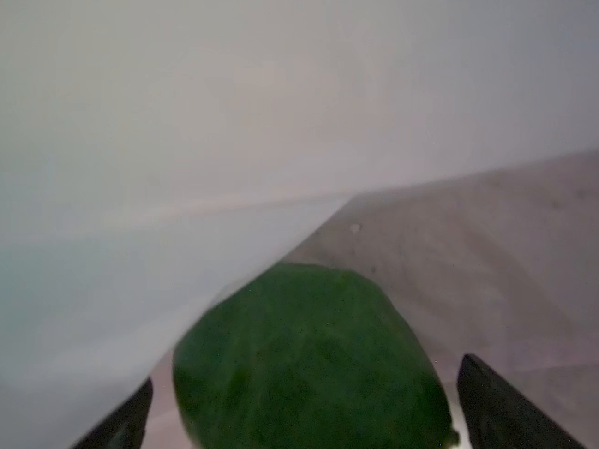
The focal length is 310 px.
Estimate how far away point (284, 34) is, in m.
0.141
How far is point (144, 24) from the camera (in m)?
0.170
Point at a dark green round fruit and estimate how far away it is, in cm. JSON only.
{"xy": [303, 370], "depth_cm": 8.3}
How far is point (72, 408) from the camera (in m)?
0.184
